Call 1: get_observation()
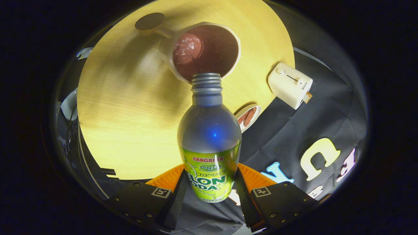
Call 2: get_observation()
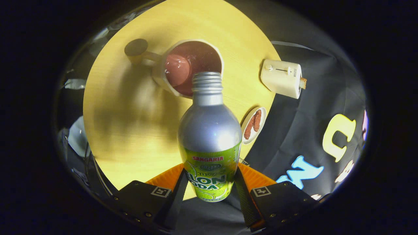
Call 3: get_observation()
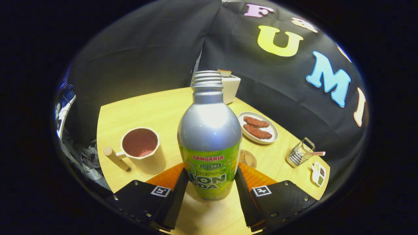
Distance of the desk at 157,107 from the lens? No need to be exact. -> Approximately 483 mm.
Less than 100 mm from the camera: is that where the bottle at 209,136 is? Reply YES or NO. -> YES
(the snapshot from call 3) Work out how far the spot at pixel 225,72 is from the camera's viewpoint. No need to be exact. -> Its depth is about 514 mm.
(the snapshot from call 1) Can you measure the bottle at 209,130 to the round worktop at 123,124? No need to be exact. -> It comes to 289 mm.
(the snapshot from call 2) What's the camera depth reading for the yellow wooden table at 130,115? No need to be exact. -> I'd say 203 mm.
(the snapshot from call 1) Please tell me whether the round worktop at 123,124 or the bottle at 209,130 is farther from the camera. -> That would be the round worktop.
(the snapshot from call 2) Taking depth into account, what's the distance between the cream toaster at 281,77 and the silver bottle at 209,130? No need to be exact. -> I'd say 427 mm.
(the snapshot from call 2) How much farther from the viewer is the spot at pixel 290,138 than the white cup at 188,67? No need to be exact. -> It's 321 mm farther away.
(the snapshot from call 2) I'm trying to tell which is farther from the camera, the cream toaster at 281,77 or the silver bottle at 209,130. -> The cream toaster is the more distant one.
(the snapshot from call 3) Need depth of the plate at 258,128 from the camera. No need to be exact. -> Depth: 422 mm.
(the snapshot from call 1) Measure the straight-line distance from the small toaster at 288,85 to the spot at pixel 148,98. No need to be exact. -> My estimate is 474 mm.
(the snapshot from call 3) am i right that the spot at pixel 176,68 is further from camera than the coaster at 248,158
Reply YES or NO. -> YES
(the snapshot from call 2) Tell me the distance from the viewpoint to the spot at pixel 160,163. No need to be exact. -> Somewhere near 300 mm.
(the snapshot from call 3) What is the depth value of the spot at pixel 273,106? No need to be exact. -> The camera is 577 mm from the spot at pixel 273,106.
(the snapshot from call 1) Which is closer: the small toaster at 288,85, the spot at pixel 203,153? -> The spot at pixel 203,153 is nearer.
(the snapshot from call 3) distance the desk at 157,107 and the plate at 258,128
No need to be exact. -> That's roughly 491 mm.
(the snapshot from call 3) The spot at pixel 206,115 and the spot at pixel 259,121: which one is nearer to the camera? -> The spot at pixel 206,115 is nearer.
